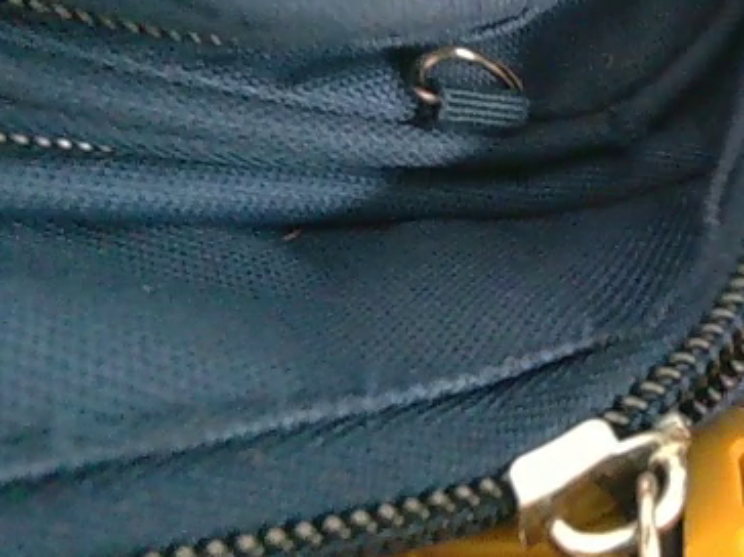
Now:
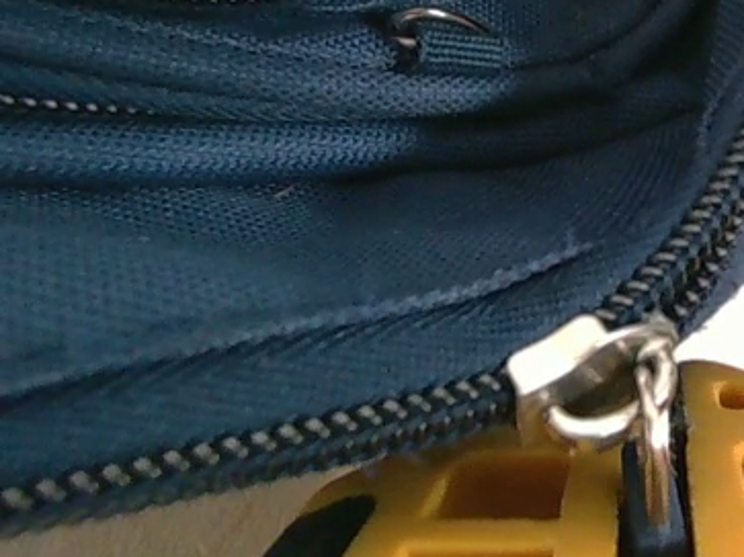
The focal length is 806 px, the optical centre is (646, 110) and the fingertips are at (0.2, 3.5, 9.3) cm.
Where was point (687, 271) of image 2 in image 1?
[707, 373]
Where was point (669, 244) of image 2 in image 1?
[687, 345]
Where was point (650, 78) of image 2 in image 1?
[671, 132]
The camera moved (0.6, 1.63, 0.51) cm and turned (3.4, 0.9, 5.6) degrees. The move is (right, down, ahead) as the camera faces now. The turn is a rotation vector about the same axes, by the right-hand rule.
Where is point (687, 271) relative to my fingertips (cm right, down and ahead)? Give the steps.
Match in image 1: (707, 373)
Lens distortion: small
With the camera's turn undone = (707, 373) rotated by (-3.4, -0.9, -5.6) degrees = (724, 420)
Parallax in y = 420 - 271 = 149 px
Pixels from centre = 420 - 110 = 310 px
Depth = (focal length · move down - pixels from centre · move ahead) / parallax = (806 · 1.63 - 310 · 0.51) / 149 = (1313.78 - 158.1) / 149 = 1155.68 / 149 = 7.8 cm
Right of the camera = (x - centre x) · depth / focal length = (687 - 646) · 7.8 / 806 = 0.4 cm
Down from the camera = (y - centre y) · depth / focal length = (271 - 110) · 7.8 / 806 = 1.6 cm
Offset = (right, down, depth) - fingertips = (0.4, 1.6, 7.8) - (0.2, 3.5, 9.3) = (0.2, -1.9, -1.5) cm
Between the fingers? no
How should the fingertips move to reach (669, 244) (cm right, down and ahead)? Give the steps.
Match in image 1: (687, 345)
Lens distortion: small
With the camera's turn undone = (687, 345) rotated by (-3.4, -0.9, -5.6) degrees = (701, 393)
Parallax in y = 393 - 244 = 149 px
Pixels from centre = 393 - 110 = 283 px
Depth = (focal length · move down - pixels from centre · move ahead) / parallax = (806 · 1.63 - 283 · 0.51) / 149 = (1313.78 - 144.33) / 149 = 1169.45 / 149 = 7.8 cm
Right of the camera = (x - centre x) · depth / focal length = (669 - 646) · 7.8 / 806 = 0.2 cm
Down from the camera = (y - centre y) · depth / focal length = (244 - 110) · 7.8 / 806 = 1.3 cm
Offset = (right, down, depth) - fingertips = (0.2, 1.3, 7.8) - (0.2, 3.5, 9.3) = (0.0, -2.2, -1.5) cm
Between the fingers? no
